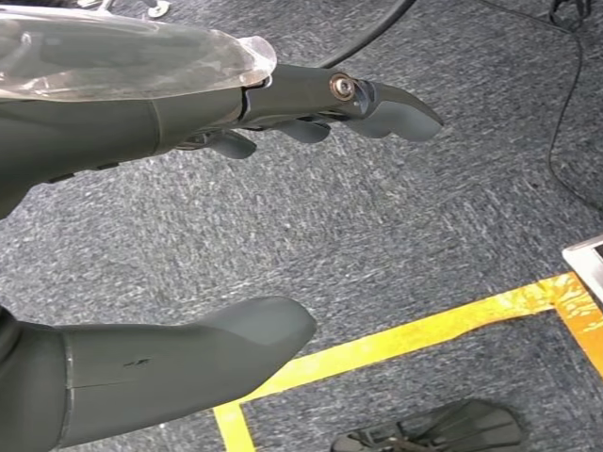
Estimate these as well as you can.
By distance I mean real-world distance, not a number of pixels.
### Checking: how far is point (420, 410) from point (264, 274)? Round it.
32 centimetres.

### how far apart point (105, 184) and point (489, 421)
Round it.
81 centimetres.

### How far back from the lens is point (549, 154)? Round it.
61 centimetres.

### camera to point (457, 200) distance pls
Round it.
63 centimetres.

### Checking: how far is point (549, 154) from point (457, 200)? Round it.
16 centimetres.

### Could you estimate how far point (384, 280) is from the camera? Round it.
62 centimetres.

### Say the depth of point (105, 184). Round it.
84 centimetres.

### Give the depth of point (489, 421) relative to the camera. Round it.
55 centimetres.

